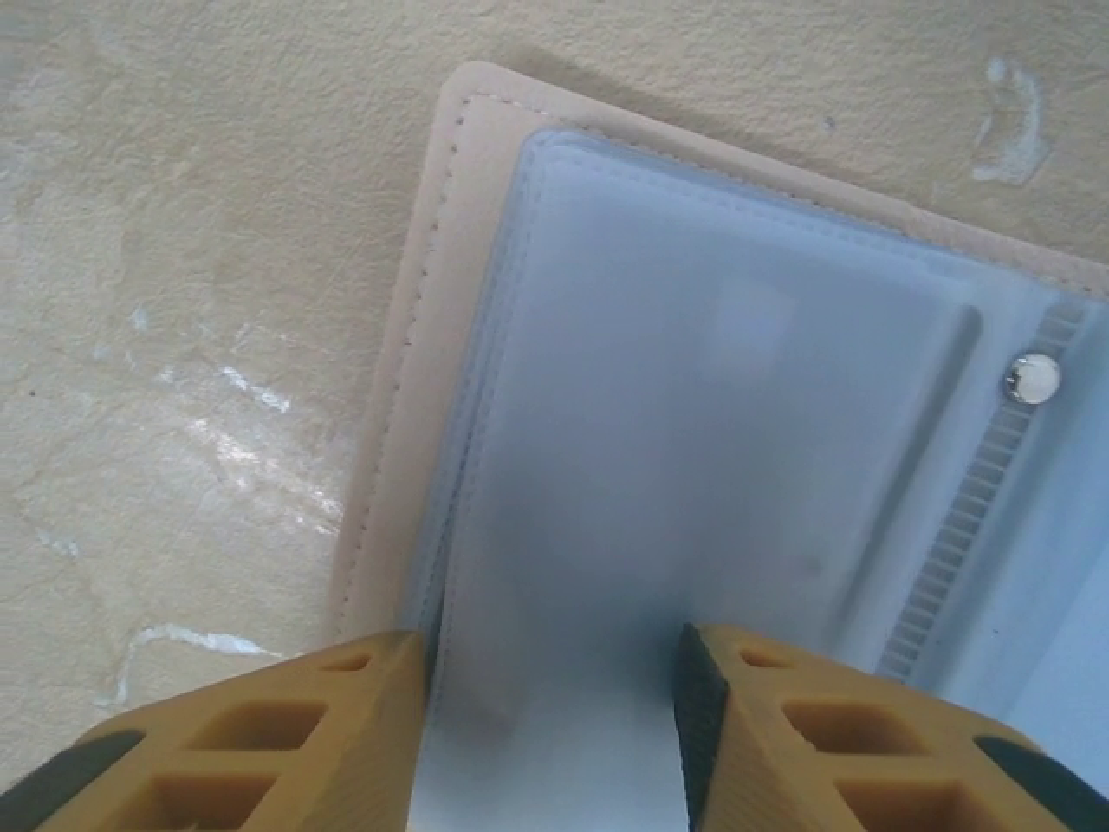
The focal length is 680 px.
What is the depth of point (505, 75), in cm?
8.7
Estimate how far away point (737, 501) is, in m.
0.09
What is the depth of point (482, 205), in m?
0.09
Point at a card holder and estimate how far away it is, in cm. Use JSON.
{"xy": [733, 411], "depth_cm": 9.1}
